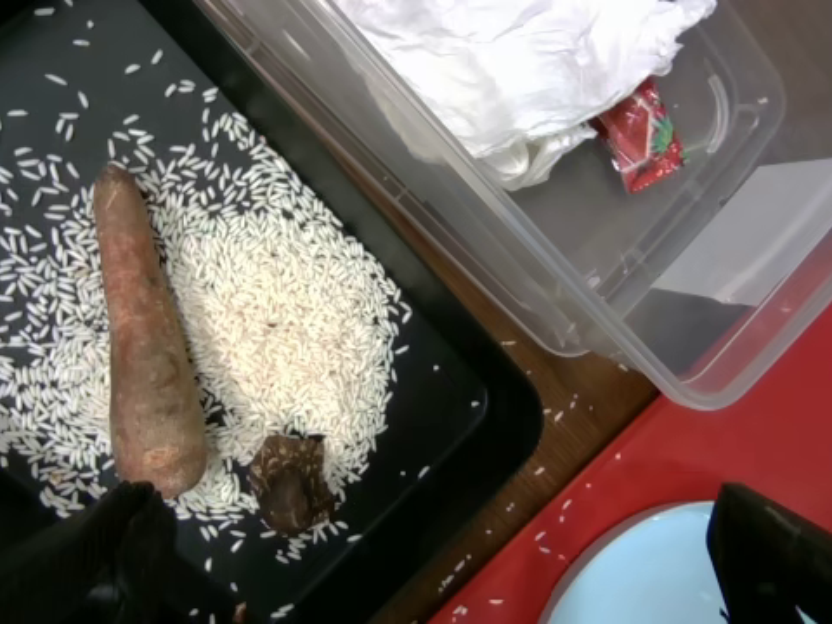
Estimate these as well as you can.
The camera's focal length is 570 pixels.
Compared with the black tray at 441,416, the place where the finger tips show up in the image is lower.
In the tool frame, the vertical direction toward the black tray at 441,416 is down.
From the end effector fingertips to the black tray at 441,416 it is 17 centimeters.
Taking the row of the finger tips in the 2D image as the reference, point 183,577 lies below it.
